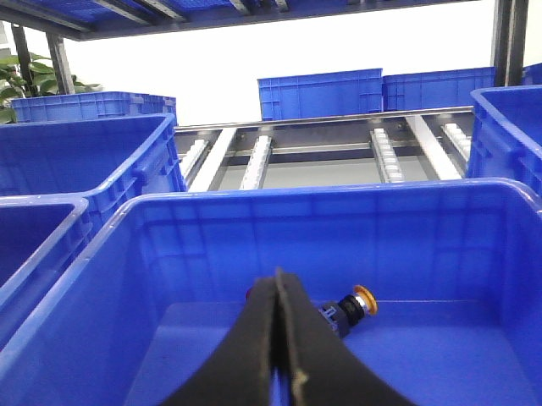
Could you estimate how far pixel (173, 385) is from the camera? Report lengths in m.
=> 0.443 metres.
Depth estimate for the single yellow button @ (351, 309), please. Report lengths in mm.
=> 473 millimetres.
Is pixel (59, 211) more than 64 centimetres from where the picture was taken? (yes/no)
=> No.
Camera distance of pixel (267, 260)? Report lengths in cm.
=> 50.3 centimetres.
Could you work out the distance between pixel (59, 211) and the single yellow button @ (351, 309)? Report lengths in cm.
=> 36.1 centimetres.
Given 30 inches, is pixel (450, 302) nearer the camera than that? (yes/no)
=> Yes.
